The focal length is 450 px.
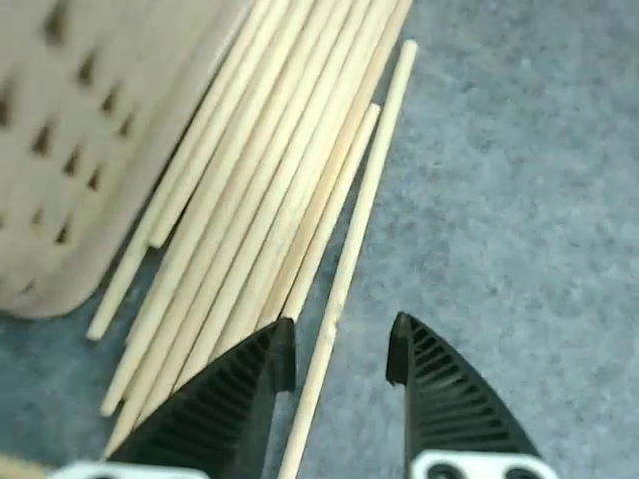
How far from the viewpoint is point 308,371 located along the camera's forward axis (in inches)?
6.07

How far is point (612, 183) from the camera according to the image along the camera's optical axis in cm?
17.6

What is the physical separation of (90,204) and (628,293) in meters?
0.188

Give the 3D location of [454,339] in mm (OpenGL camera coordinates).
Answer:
(48, -36, -162)

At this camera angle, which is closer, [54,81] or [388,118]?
[54,81]

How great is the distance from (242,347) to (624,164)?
0.164 m

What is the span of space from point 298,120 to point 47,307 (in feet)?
0.331

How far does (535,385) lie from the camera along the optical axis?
163mm

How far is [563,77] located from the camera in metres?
0.180

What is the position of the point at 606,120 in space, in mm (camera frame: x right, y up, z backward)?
(114, 48, -179)

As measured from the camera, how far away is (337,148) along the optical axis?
0.540ft

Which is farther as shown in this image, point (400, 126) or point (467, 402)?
point (400, 126)

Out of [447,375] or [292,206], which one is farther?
[292,206]

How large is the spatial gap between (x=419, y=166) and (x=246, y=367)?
99 mm

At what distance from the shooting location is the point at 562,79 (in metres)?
0.179

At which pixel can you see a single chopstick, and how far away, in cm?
[350, 251], 16.0 cm

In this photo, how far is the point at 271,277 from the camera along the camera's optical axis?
156mm

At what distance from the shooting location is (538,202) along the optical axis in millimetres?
172
